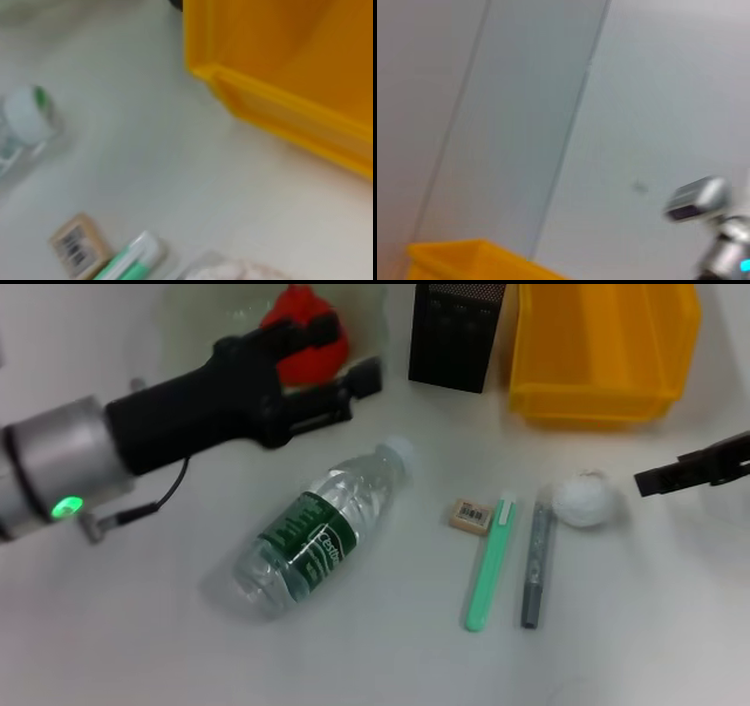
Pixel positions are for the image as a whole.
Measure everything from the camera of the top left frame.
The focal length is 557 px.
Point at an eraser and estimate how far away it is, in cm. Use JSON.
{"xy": [79, 248], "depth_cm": 28.1}
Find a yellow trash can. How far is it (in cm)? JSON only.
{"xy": [341, 17], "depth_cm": 31.2}
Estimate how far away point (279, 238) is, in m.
0.263
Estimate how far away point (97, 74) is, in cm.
35.3
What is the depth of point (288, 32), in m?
0.294
